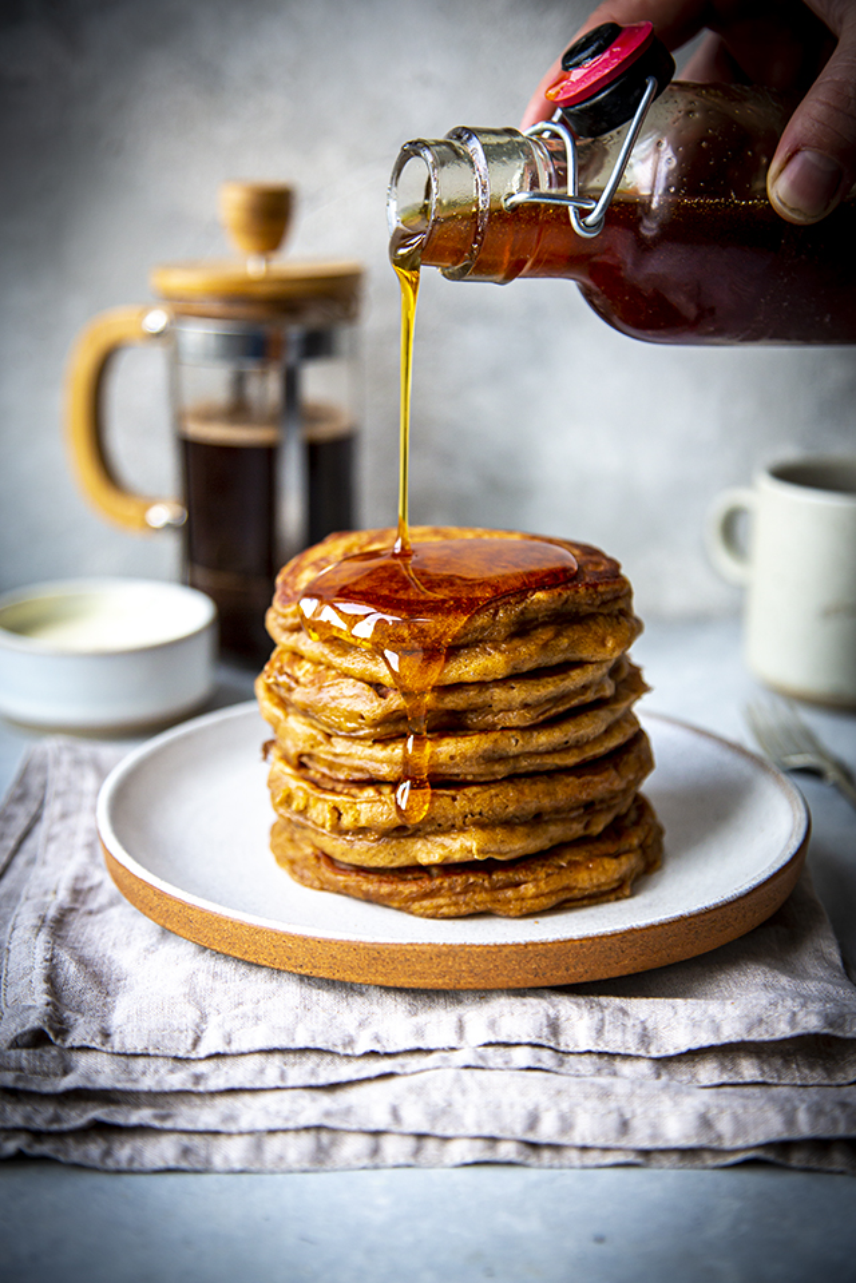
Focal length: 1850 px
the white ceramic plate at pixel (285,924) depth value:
52.4 centimeters
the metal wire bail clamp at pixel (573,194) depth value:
52.3 centimeters
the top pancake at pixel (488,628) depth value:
54.1 centimeters
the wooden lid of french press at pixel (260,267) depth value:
78.1 centimeters
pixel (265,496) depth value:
78.3 centimeters
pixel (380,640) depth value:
53.3 centimeters
